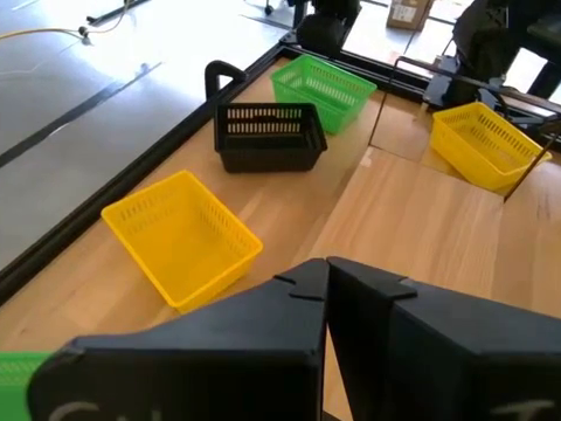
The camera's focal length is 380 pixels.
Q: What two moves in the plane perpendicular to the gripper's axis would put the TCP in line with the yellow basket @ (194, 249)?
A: 12.3 centimetres left / 14.2 centimetres down
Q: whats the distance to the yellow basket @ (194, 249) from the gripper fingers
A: 37.0 centimetres
